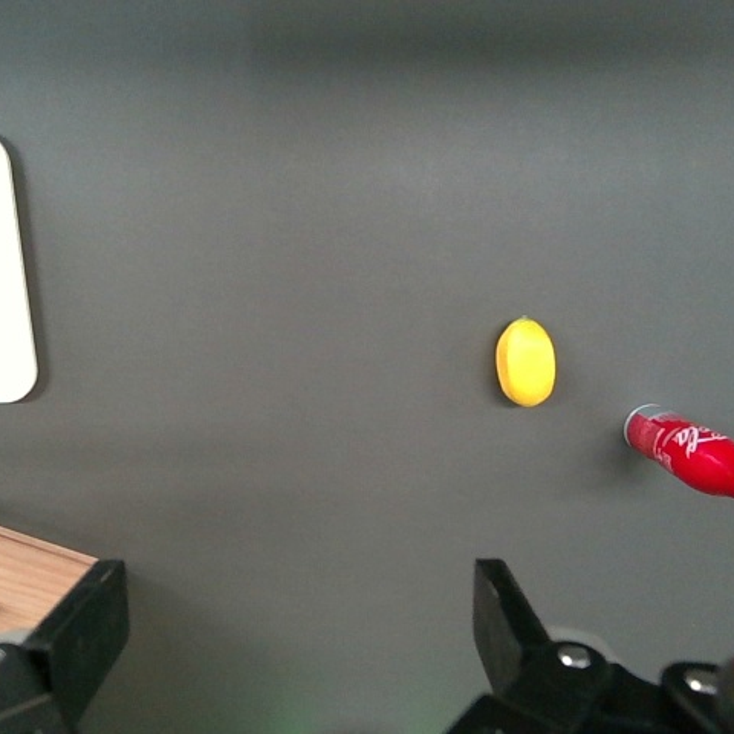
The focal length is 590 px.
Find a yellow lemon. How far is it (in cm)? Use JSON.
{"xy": [523, 363], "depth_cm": 54.0}
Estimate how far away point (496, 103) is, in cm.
53.5
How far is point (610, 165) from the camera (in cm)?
54.5
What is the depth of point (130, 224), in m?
0.554
